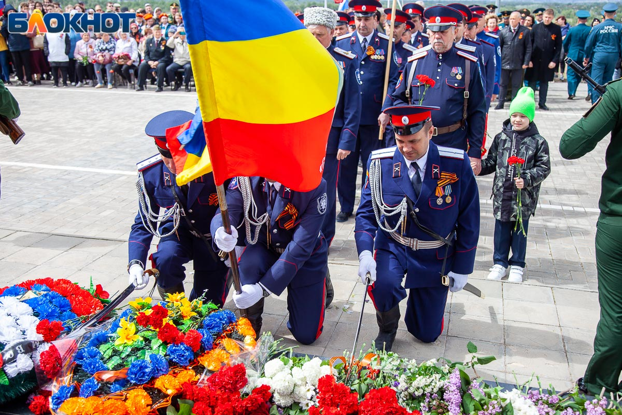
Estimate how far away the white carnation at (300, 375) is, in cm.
280.5
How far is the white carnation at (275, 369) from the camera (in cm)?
284.8
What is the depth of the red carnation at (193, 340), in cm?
303.7
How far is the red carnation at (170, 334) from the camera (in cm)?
304.5
